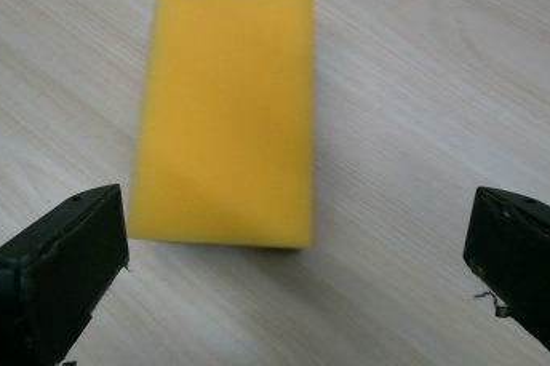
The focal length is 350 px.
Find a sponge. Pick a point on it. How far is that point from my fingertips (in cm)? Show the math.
Where the fingertips would meet: at (290, 194), depth ≈ 11.2 cm
Sponge: at (224, 115), depth ≈ 13.3 cm
Ahead = object depth − fingertip depth = 13.3 − 11.2 = 2.1 cm
Right of the fingertips ≈ -2.4 cm
Down from the fingertips ≈ -2.9 cm
Total distance = √(ahead² + right² + down²) = √(2.1² + (-2.4)² + (-2.9)²) = 4.3 cm
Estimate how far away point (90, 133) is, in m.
0.174
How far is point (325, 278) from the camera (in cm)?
15.2
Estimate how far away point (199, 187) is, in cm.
12.8
